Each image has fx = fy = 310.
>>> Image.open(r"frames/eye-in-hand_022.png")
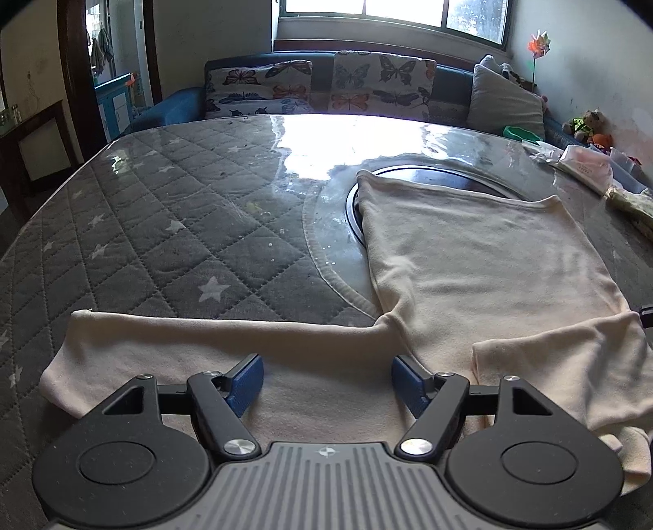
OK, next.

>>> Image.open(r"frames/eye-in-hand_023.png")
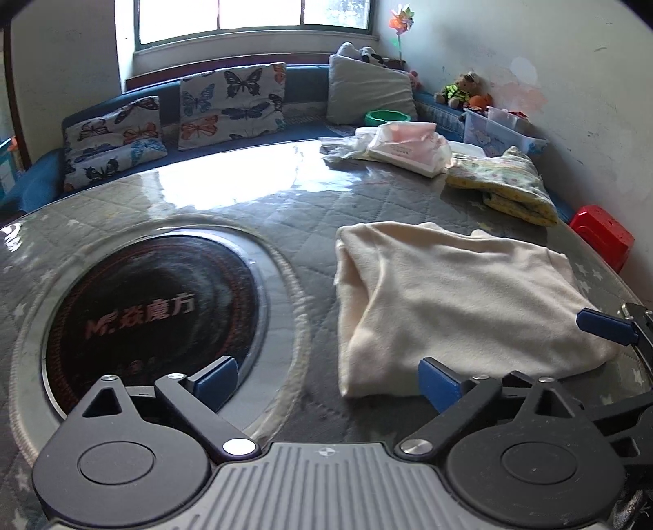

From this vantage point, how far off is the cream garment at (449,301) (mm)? about 221 mm
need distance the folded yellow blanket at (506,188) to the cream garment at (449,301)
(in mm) about 264 mm
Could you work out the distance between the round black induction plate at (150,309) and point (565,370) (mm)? about 364 mm
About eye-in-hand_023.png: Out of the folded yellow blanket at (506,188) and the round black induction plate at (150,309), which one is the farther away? the folded yellow blanket
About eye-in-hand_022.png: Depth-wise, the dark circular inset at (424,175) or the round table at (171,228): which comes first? the round table
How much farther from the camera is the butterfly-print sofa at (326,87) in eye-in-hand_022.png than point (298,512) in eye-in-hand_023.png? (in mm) 1463 mm
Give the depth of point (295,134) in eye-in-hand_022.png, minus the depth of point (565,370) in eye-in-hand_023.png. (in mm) 244 mm
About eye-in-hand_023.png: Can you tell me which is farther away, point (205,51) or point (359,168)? point (205,51)
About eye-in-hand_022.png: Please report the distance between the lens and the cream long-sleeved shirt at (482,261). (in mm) about 245 mm
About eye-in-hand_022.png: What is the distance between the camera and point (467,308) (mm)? about 205 mm
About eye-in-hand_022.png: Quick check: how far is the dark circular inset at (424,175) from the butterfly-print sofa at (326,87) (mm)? about 1543 mm
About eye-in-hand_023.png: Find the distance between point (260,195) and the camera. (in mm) about 374 mm
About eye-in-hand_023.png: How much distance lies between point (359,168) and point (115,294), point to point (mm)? about 378 mm
